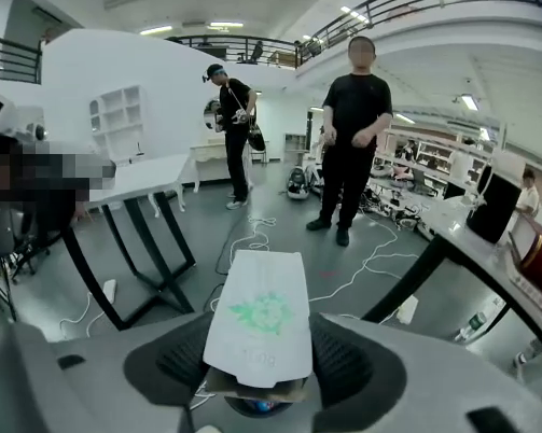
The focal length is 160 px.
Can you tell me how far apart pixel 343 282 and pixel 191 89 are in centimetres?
338.3

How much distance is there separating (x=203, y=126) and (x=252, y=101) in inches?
52.97

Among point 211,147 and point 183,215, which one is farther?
point 211,147

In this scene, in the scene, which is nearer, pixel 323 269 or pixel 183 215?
pixel 323 269

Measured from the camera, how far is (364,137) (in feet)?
3.184

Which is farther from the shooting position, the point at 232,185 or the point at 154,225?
the point at 232,185

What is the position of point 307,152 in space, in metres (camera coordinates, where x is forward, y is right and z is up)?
(6.032, 1.394, 2.445)

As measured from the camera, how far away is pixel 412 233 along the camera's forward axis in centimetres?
163.8

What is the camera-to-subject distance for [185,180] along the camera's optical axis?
9.410ft

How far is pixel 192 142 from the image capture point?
8.566 feet

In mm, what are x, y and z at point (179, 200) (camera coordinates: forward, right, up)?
(1975, -1202, 226)

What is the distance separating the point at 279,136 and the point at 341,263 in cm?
543.7

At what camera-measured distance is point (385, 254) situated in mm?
1287

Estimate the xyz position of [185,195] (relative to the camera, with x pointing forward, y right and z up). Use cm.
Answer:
(252.8, -141.3, 37.4)

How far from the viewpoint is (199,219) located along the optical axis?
177.8cm

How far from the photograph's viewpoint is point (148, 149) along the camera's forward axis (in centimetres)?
223.7

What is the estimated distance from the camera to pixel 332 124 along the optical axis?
46.81 inches

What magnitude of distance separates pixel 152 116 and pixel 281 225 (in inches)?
109.27

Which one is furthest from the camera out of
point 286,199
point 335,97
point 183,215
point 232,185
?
point 232,185

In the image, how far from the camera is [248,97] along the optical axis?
1.666 m

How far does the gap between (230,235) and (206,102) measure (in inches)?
95.98

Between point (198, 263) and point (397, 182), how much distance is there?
8.956 feet

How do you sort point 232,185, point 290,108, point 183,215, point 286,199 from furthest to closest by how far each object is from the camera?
1. point 290,108
2. point 232,185
3. point 286,199
4. point 183,215
